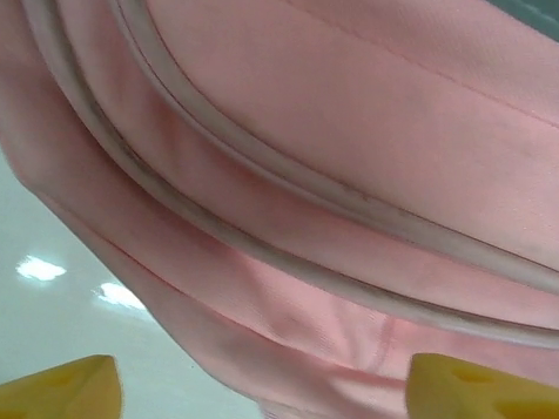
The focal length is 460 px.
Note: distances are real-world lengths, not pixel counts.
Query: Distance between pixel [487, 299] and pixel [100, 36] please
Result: 0.133 m.
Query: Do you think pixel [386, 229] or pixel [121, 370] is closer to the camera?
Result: Pixel [386, 229].
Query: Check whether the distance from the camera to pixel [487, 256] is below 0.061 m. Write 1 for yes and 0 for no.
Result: 0
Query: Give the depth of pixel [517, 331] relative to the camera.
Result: 0.142 m.
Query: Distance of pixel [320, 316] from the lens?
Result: 0.142 m.
